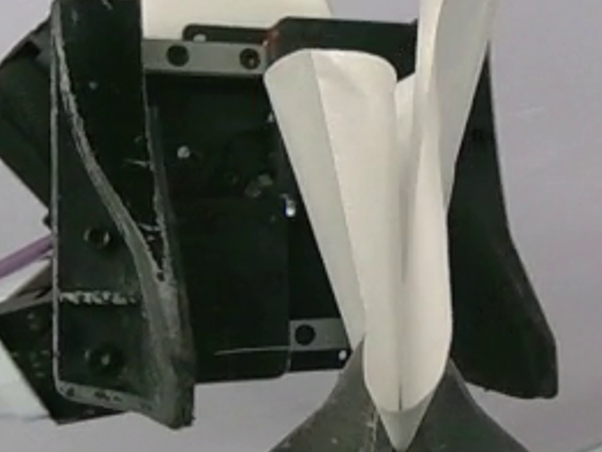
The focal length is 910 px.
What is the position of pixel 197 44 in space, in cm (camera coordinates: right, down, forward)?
(-2.9, -5.1, 26.1)

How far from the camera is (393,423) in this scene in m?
0.102

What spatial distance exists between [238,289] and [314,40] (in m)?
0.072

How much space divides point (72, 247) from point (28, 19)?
0.521 metres

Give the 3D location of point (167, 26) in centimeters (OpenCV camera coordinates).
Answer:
(-3.8, -5.7, 26.7)

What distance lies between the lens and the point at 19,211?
2.543 feet

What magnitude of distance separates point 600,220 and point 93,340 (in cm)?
68.1

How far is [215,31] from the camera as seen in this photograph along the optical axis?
0.269 m

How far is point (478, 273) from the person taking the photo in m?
0.211

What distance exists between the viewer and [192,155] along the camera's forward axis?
0.845ft

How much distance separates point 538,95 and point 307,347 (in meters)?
0.585

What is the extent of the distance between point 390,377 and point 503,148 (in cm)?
70.9

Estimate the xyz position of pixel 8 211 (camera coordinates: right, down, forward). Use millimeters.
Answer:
(-238, -12, 775)

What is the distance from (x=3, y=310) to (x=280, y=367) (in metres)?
0.165

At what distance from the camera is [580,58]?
77.9cm

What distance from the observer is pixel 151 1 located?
269 millimetres

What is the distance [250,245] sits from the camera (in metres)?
0.258

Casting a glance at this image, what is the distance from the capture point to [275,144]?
0.262 metres
